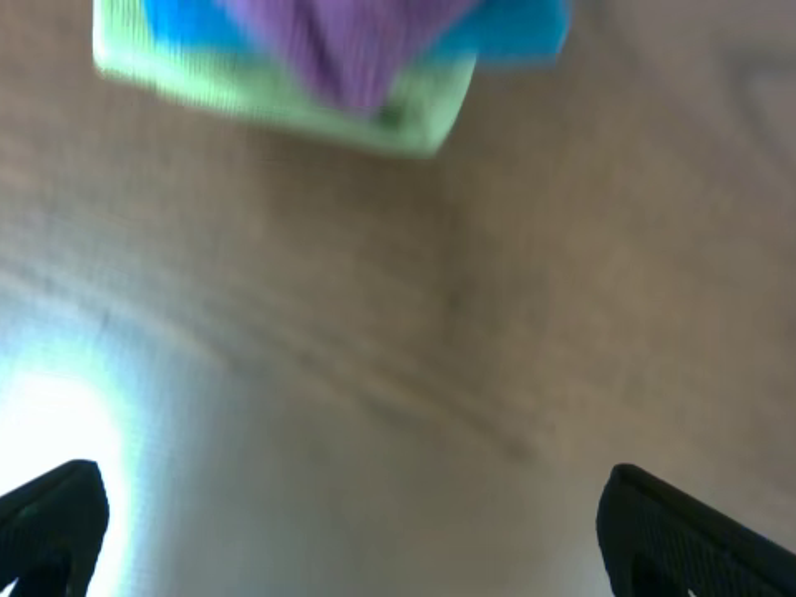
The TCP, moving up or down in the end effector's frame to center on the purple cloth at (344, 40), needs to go 7.1 centimeters up.
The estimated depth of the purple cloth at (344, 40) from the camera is 15.1 centimeters.
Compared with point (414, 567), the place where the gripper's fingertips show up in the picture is higher.
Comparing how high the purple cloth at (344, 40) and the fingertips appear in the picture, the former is higher.
